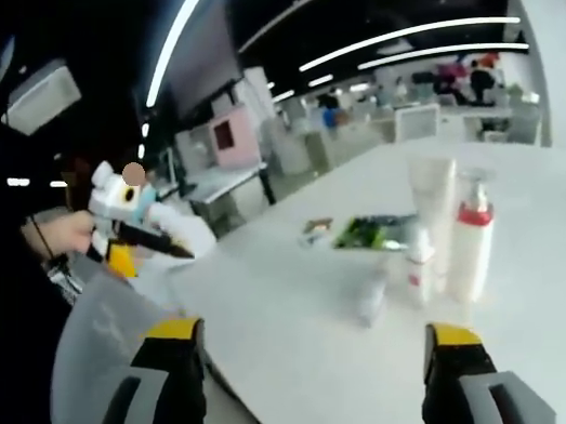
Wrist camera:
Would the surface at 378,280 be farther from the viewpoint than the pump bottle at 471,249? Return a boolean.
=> true
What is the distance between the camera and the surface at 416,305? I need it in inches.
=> about 9.4 inches
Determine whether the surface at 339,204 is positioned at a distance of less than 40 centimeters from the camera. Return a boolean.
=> false
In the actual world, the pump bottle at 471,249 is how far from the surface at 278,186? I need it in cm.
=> about 370.6 centimeters
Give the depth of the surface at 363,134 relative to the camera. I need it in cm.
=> about 258.3 centimeters
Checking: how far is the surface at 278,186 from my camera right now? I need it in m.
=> about 3.843 meters
